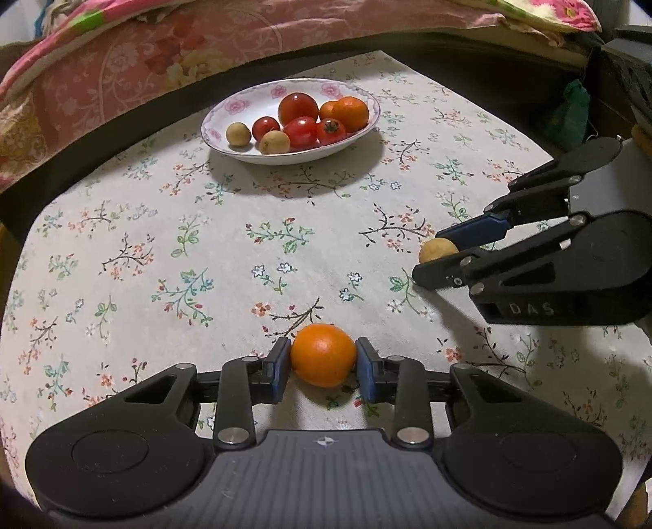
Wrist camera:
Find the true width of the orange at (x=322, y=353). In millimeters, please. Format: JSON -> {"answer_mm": 30}
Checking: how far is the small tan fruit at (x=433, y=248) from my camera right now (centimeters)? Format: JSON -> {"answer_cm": 18.5}
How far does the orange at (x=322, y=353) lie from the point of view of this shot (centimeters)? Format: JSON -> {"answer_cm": 13.5}
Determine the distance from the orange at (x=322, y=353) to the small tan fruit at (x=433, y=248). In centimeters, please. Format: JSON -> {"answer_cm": 10.0}
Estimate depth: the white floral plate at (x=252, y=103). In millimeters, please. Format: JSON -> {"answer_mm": 319}
